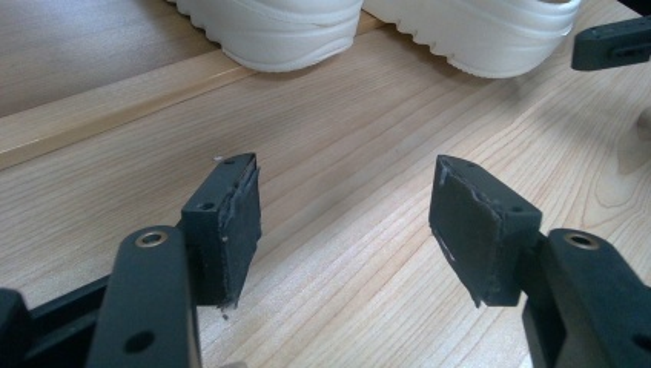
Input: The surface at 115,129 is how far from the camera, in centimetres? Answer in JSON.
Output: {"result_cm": 16.7}
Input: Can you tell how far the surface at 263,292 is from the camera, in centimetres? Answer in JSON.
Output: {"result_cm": 14.1}
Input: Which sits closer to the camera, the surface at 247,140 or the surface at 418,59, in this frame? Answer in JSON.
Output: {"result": "surface at 247,140"}
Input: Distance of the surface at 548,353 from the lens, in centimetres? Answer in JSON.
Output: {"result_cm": 6.4}
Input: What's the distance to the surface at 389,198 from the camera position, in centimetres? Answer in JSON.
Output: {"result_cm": 18.1}
